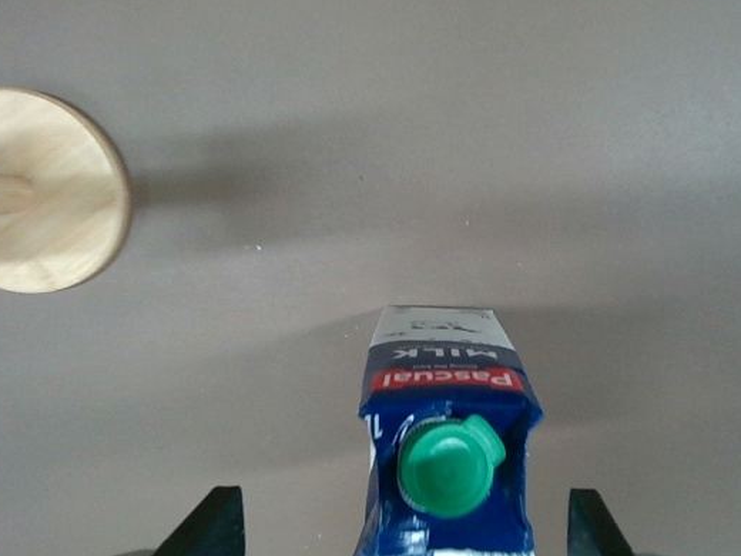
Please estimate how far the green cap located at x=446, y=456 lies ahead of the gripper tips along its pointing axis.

About 0.4 inches

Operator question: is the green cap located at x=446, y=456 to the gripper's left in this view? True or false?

False

